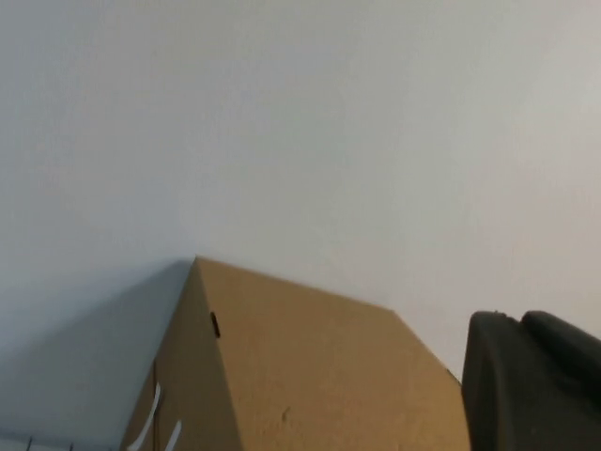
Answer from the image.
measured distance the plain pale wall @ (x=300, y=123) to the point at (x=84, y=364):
0.343 m
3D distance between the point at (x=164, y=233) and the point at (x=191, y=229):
0.026 m
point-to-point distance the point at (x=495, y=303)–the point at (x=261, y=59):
0.436 m
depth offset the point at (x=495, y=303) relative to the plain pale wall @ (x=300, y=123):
0.170 m
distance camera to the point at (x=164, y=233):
0.580 m
